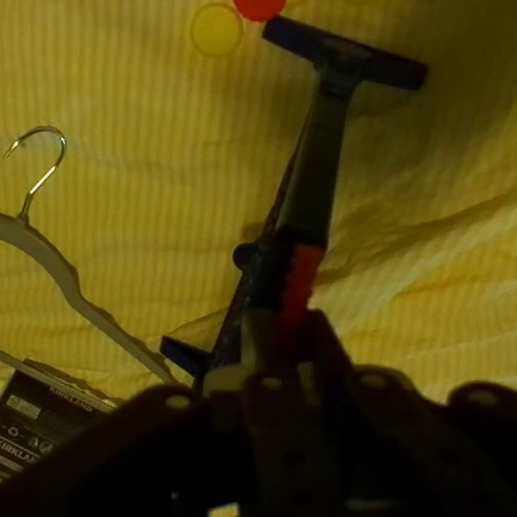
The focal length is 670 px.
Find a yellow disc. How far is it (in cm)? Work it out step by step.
Location: (215, 27)
Edge pixels: (217, 3), (217, 56)
Apparent span = 56 − 3 = 53 px
Physical span ≈ 3.1 cm
Depth = focal length × physical span / apparent span = 670 × 3.1 / 53 = 39.2 cm
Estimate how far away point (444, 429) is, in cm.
10.5
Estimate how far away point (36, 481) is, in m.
0.099
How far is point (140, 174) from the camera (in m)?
0.472
